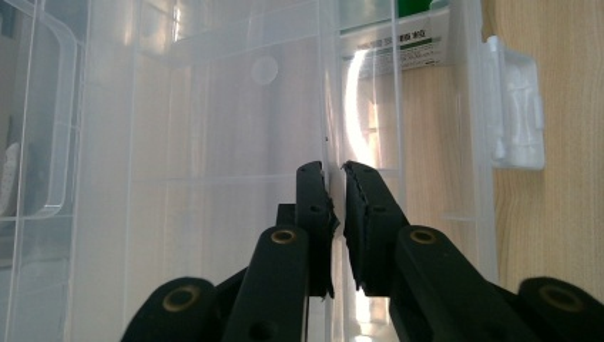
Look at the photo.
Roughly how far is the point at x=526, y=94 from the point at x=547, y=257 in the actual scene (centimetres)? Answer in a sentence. Between the point at x=526, y=94 and the point at x=547, y=257, the distance is 11.8 centimeters.
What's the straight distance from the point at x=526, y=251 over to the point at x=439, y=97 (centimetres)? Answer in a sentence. The point at x=526, y=251 and the point at x=439, y=97 are 13.1 centimeters apart.
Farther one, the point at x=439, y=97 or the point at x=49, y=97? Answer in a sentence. Of the point at x=439, y=97 and the point at x=49, y=97, the one sitting further away is the point at x=49, y=97.
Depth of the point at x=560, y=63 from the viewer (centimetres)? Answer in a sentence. The range from the camera to the point at x=560, y=63 is 22.0 centimeters.
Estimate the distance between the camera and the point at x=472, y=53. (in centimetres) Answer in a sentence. The distance between the camera and the point at x=472, y=53 comes out to 15.9 centimeters.
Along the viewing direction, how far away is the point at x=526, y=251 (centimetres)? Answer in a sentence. The point at x=526, y=251 lies at roughly 21.9 centimeters from the camera.
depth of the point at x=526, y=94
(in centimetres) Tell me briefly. The scene depth at the point at x=526, y=94 is 17.8 centimeters.
